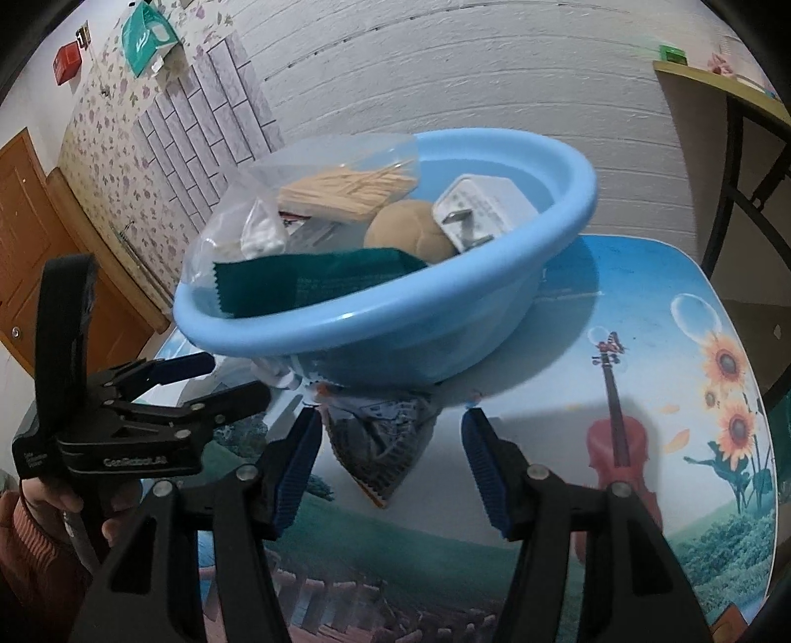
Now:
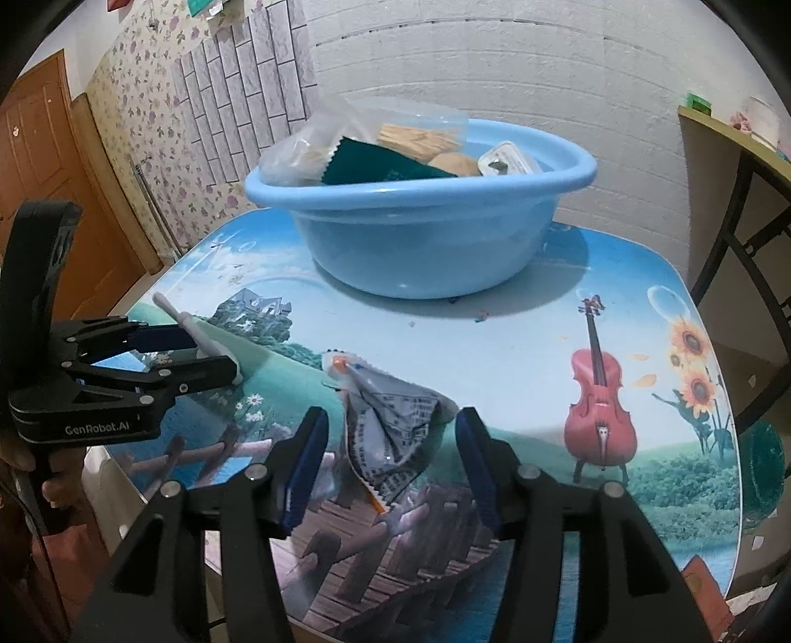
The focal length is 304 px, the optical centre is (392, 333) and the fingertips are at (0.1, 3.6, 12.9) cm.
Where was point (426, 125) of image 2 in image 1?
[369, 164]
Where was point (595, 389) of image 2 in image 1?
[616, 473]
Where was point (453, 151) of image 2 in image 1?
[402, 194]
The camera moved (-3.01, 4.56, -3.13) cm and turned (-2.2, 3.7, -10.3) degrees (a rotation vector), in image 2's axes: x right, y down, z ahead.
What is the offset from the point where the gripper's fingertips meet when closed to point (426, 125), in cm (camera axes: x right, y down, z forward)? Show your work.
In image 1: (369, 164)
Lens distortion: too large to triangulate
Estimated depth: about 17.3 cm
Right of the camera: about 2.4 cm
Down from the camera: about -14.4 cm
Offset = (right, down, depth) - fingertips = (2.4, -14.4, 17.3) - (0.1, 3.6, 12.9) = (2.3, -18.0, 4.4) cm
Between the fingers? no
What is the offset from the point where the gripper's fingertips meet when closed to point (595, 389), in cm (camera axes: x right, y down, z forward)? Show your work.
In image 1: (616, 473)
Lens distortion: too large to triangulate
Estimated depth: about 14.1 cm
Right of the camera: about 11.4 cm
Down from the camera: about 3.1 cm
Offset = (right, down, depth) - fingertips = (11.4, 3.1, 14.1) - (0.1, 3.6, 12.9) = (11.3, -0.5, 1.2) cm
Between the fingers? no
